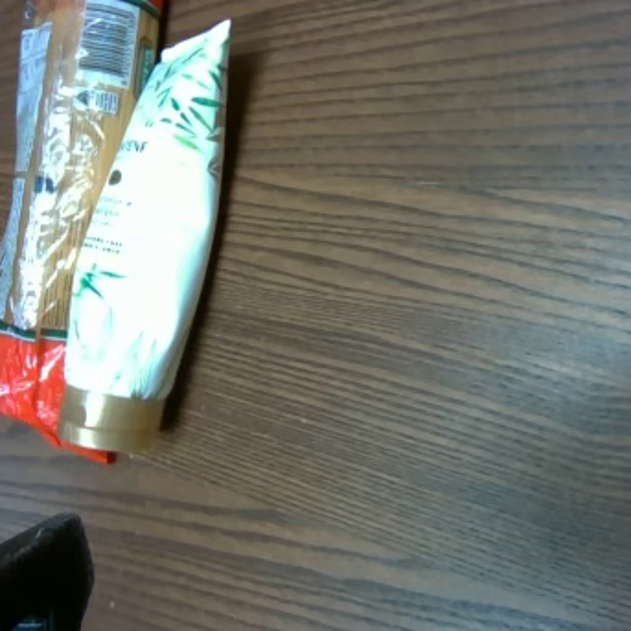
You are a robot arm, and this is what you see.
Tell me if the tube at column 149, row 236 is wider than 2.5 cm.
Yep.
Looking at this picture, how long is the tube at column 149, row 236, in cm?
20.4 cm.
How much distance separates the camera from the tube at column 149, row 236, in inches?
11.2 in.
